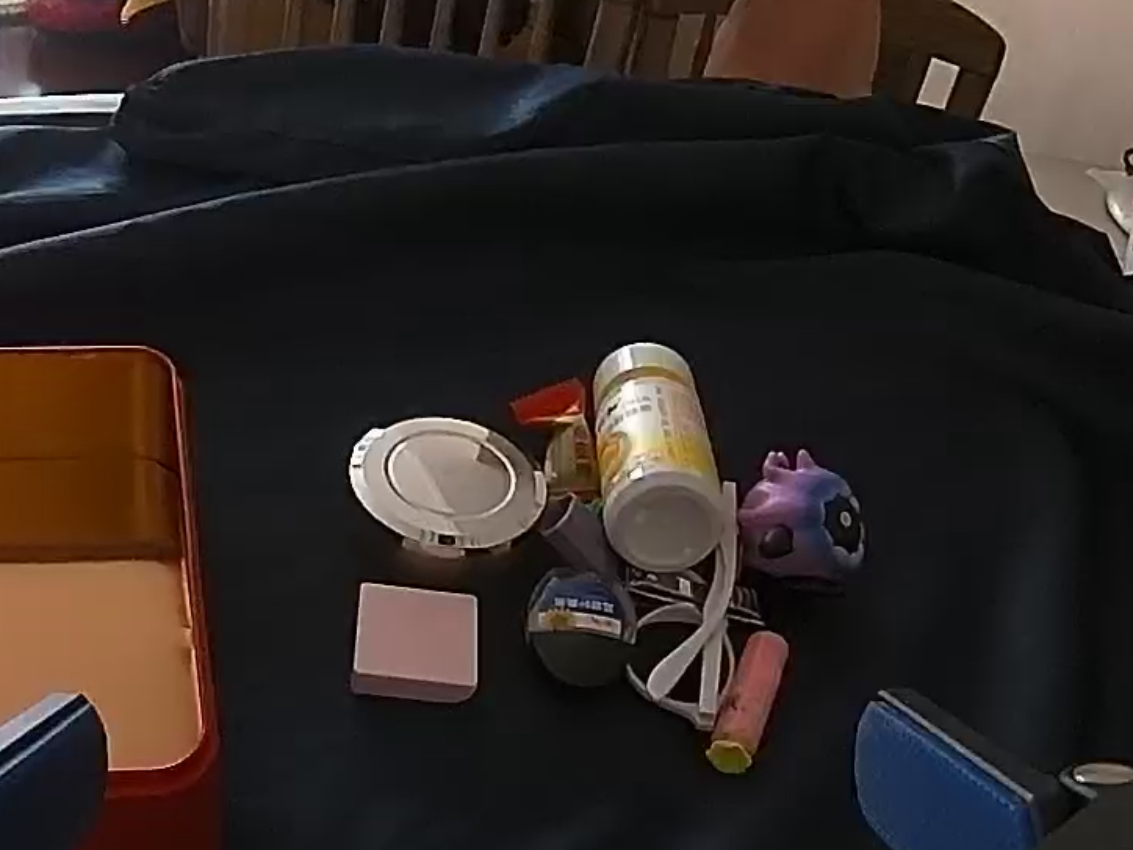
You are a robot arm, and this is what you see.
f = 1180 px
the round lid seen at column 448, row 486, width
Report lengths in m. around 0.072 m
What's the z-distance of the round lid seen at column 448, row 486 from the camera? Report lengths in m. around 0.437 m
